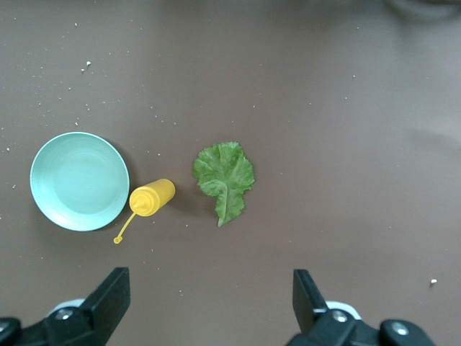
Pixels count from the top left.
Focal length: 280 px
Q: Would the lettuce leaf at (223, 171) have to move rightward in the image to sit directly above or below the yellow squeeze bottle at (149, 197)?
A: no
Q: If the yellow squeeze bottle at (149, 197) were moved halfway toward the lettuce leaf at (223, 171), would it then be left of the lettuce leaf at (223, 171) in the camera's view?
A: yes
